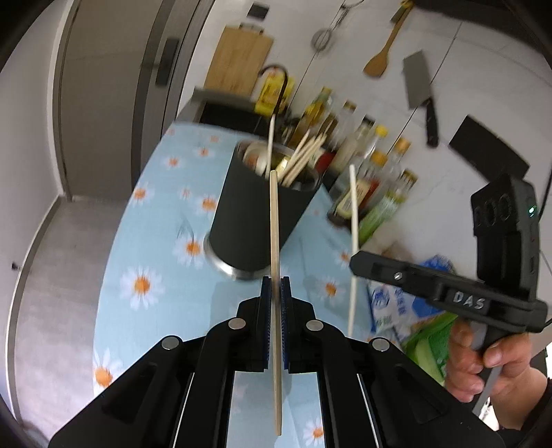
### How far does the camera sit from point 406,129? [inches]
16.2

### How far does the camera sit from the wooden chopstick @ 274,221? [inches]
5.5

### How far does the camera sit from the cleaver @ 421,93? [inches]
13.4

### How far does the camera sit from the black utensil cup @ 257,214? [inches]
8.8

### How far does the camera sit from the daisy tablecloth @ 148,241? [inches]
10.8

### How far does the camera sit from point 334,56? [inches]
27.0

